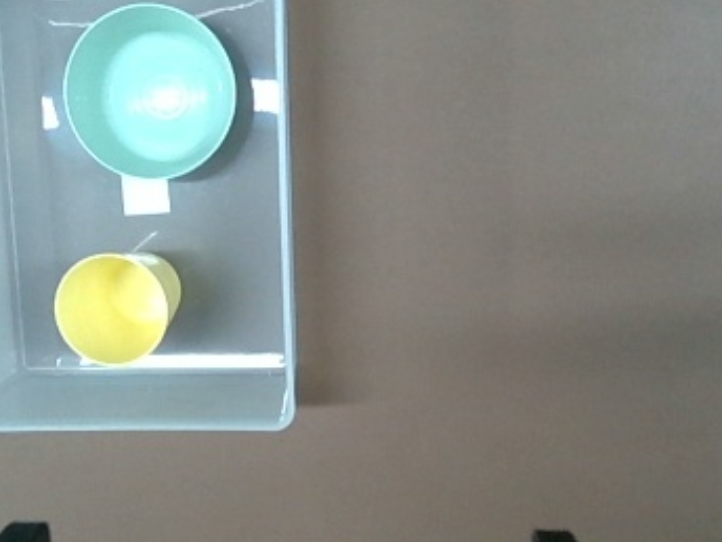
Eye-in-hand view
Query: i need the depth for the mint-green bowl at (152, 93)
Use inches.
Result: 23.7 inches
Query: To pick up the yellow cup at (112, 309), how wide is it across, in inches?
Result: 3.2 inches
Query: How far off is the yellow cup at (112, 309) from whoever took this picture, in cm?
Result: 57.1 centimeters
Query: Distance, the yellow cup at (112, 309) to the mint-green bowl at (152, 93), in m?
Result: 0.163 meters
